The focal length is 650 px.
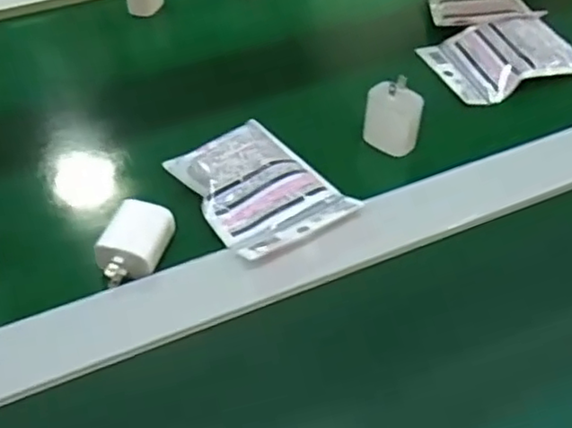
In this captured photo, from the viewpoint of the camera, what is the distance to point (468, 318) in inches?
27.22

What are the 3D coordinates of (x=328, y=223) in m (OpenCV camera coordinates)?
(0.030, 0.007, 0.461)

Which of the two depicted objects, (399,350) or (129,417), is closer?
(129,417)

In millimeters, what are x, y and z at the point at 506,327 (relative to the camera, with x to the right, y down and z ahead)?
(224, 115, 679)

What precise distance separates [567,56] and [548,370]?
304 millimetres

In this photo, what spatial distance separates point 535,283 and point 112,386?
0.427 metres

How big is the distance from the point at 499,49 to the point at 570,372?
0.319m

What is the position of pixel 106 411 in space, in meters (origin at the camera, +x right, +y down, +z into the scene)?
(-0.163, 0.179, 0.591)

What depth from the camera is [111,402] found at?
59.7 cm

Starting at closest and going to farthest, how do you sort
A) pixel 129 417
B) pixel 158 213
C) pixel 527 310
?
pixel 158 213, pixel 129 417, pixel 527 310

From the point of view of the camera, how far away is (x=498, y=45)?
61.7 centimetres

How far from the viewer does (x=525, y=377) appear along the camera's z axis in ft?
2.186

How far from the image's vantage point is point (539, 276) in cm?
67.0

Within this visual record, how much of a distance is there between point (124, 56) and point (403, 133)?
0.362 meters

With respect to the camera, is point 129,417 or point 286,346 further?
point 286,346

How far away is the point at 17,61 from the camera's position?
2.191ft

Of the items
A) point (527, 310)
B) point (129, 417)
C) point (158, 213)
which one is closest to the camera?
point (158, 213)

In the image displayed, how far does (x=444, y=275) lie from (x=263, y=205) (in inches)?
11.74

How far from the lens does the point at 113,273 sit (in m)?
0.433

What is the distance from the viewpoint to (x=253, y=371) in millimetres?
690

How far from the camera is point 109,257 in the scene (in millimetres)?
435

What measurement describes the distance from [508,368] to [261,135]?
14.14 inches

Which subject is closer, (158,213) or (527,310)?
(158,213)
